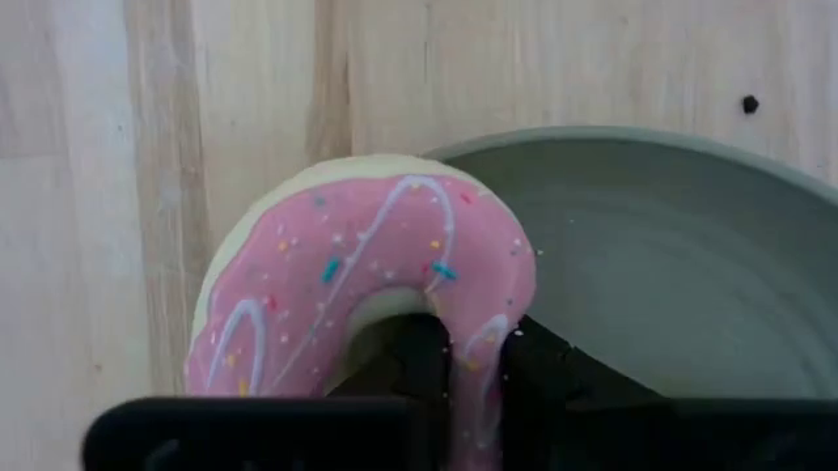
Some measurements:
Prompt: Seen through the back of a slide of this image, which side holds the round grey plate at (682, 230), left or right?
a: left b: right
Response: a

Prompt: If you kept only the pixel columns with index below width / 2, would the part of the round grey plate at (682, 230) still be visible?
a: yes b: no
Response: b

